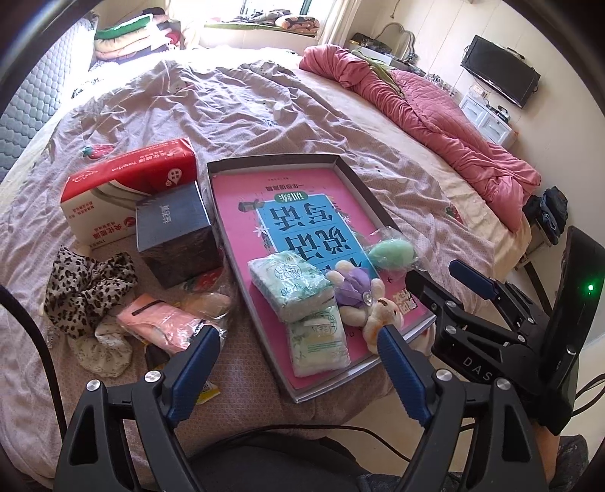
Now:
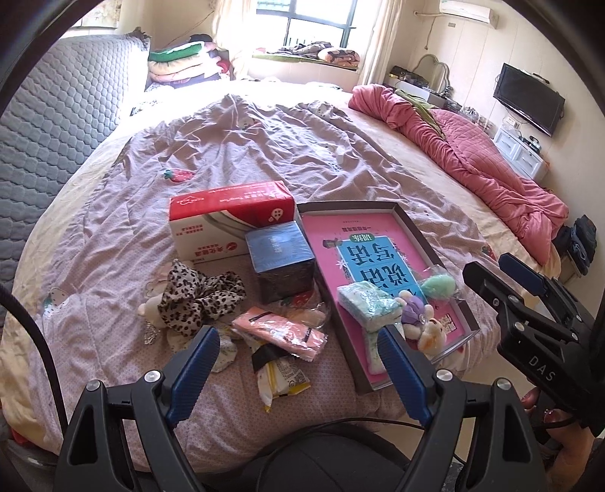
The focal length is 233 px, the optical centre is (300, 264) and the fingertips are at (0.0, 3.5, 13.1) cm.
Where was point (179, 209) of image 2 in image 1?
[72, 188]
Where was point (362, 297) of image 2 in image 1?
[277, 274]
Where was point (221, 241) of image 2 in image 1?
[116, 217]
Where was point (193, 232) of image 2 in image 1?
[85, 212]
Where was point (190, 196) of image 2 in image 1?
[86, 170]
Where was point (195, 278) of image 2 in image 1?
[80, 267]
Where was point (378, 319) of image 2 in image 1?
[295, 305]
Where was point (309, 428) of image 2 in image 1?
[232, 440]
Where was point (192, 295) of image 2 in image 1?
[75, 288]
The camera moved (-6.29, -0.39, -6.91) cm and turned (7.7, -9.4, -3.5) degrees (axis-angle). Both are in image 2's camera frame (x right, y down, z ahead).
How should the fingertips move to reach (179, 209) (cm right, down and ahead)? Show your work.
Same point in image 1: (72, 188)
Lens distortion: too large to triangulate
Depth by eye ≈ 27.3 cm
Right of the camera ≈ -16.0 cm
Down from the camera ≈ -7.3 cm
From the fingertips = (right, down, depth) - fingertips = (-16.0, -7.3, 27.3) - (0.0, 3.5, 13.1) = (-16.0, -10.8, 14.2) cm
Between the fingers? no
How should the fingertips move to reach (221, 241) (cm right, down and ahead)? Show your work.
Same point in image 1: (116, 217)
Lens distortion: too large to triangulate
Depth by eye ≈ 31.0 cm
Right of the camera ≈ -11.0 cm
Down from the camera ≈ -3.3 cm
From the fingertips = (right, down, depth) - fingertips = (-11.0, -3.3, 31.0) - (0.0, 3.5, 13.1) = (-11.0, -6.8, 17.9) cm
Between the fingers? no
